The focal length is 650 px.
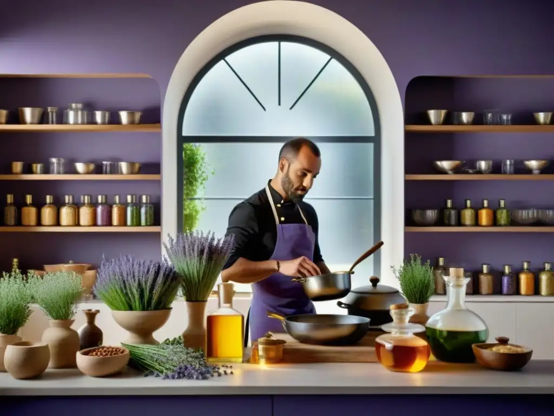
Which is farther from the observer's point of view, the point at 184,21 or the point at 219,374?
the point at 184,21

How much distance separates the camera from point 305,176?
330 cm

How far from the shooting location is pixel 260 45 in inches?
208

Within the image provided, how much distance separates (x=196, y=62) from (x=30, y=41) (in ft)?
4.03

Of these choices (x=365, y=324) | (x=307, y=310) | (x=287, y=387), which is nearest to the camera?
(x=287, y=387)

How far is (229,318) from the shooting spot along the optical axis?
2.25 meters

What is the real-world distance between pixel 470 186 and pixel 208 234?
332cm

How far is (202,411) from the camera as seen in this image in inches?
78.0

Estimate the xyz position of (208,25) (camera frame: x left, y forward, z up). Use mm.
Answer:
(503, 4746, 1342)

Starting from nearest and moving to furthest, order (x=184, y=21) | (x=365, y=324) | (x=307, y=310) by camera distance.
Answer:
(x=365, y=324) → (x=307, y=310) → (x=184, y=21)

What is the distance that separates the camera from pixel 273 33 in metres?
5.27

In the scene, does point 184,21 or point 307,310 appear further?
point 184,21

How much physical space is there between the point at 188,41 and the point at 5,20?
135 cm

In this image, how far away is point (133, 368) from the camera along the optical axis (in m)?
2.21

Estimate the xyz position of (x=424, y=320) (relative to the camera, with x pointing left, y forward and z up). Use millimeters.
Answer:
(-644, 2811, -491)

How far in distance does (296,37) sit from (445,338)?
3.56 metres

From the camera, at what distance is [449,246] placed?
516 centimetres

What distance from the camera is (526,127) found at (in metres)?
4.84

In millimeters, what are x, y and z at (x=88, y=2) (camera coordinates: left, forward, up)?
(1387, 4750, 1506)

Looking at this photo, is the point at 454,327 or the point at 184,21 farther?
the point at 184,21

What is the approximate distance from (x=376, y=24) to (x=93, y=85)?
2244 mm

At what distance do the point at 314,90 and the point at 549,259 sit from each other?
232 cm

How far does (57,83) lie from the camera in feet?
16.8
